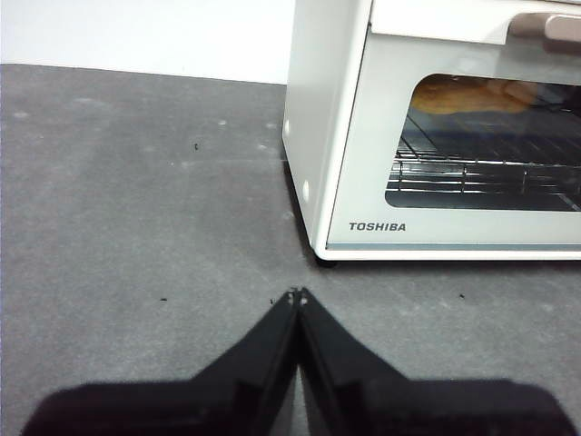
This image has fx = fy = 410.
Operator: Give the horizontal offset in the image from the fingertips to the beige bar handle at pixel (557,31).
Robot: 123mm to the right
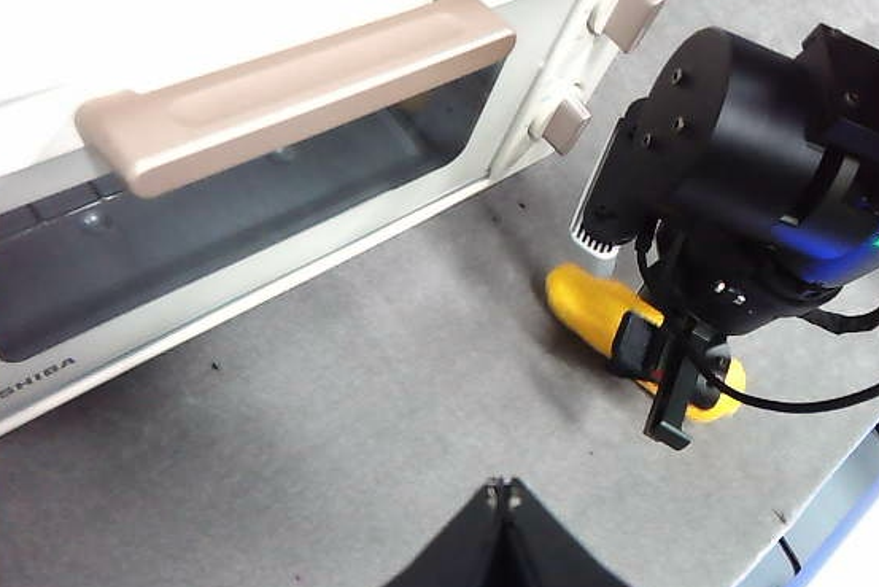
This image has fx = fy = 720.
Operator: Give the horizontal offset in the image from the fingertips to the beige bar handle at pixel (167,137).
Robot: 84mm to the left
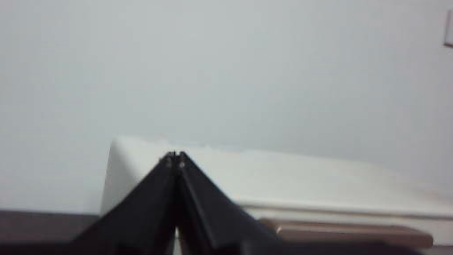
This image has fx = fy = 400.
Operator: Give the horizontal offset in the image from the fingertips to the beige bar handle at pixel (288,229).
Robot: 73mm to the right
